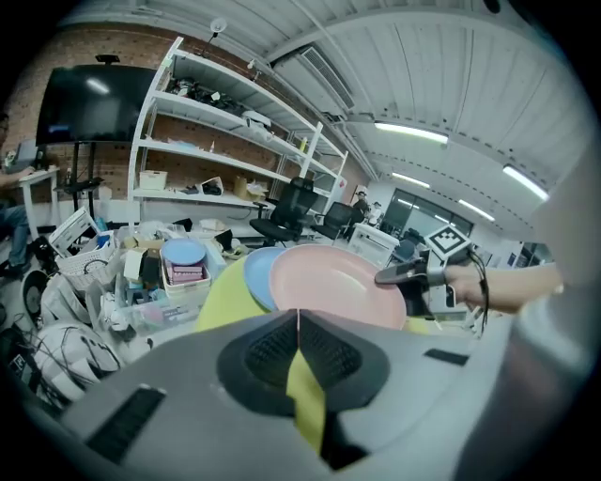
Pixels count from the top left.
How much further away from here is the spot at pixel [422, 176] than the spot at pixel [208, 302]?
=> 314 centimetres
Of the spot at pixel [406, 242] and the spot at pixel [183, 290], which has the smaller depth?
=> The spot at pixel [183, 290]
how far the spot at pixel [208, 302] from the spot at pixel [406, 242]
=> 365 centimetres
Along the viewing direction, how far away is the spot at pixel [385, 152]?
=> 332 centimetres
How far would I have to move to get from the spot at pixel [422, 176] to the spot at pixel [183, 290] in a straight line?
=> 568 centimetres
